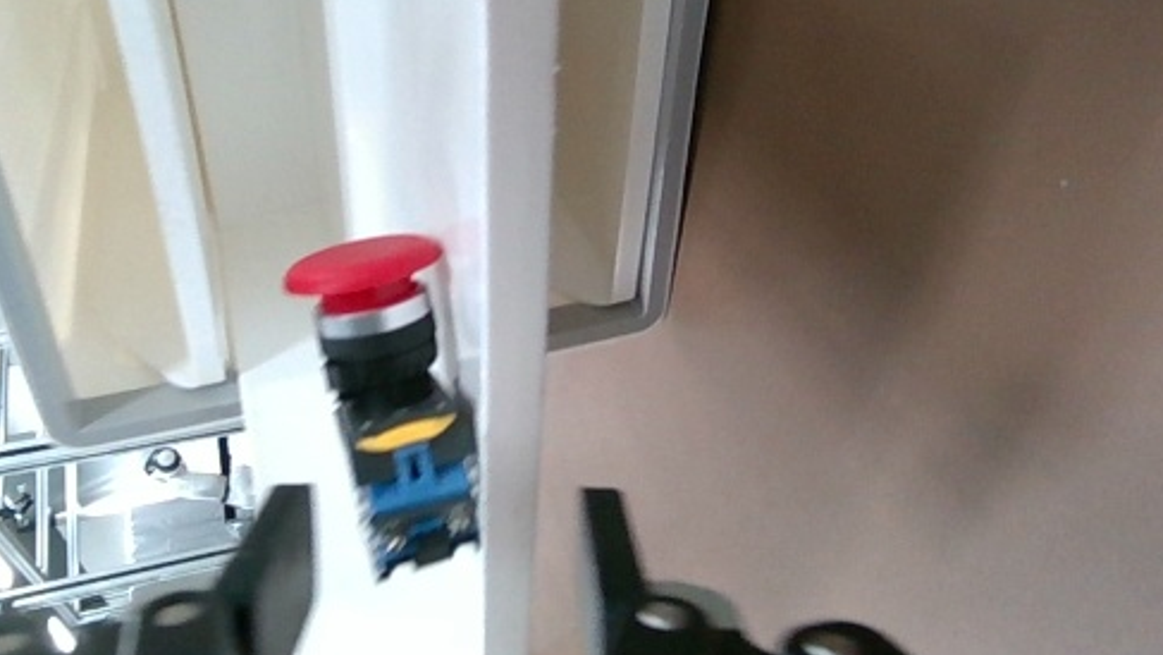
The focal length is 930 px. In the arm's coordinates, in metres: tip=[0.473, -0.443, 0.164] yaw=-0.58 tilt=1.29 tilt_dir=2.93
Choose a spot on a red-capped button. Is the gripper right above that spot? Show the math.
Red-capped button: pixel (361, 273)
Where the gripper would land: (1159, 382)
Offset right in the picture: about -0.069 m
Offset up in the picture: about 0.023 m
Picture right, in the arm's axes = (cos(yaw), sin(yaw)) = (cos(-0.58), sin(-0.58)) = (0.836, -0.548)
Picture up, in the arm's axes = (-sin(yaw), cos(yaw)) = (0.548, 0.836)
Move = offset right * picture right + offset up * picture up = -0.069 * (0.836, -0.548) + 0.023 * (0.548, 0.836) = (-0.045, 0.057) m
Target = tip + move = (0.473, -0.443) + (-0.045, 0.057) = (0.428, -0.386) m
Distance to move = sqrt((-0.045)^2 + 0.057^2) = 0.073 m
Lined up (within 0.02 m)? 0.073 >= 0.02, so no
